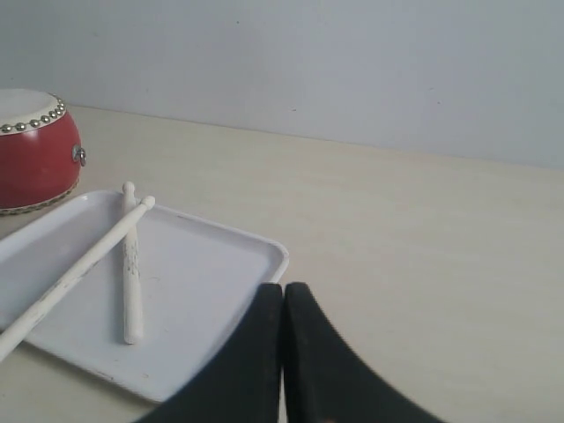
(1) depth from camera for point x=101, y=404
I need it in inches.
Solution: 11.5
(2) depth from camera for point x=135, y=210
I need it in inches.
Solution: 16.9
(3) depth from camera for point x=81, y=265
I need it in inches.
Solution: 14.9
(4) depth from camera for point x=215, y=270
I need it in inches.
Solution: 16.1
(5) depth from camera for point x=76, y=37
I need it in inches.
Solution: 27.9
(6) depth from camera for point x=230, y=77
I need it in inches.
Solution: 26.6
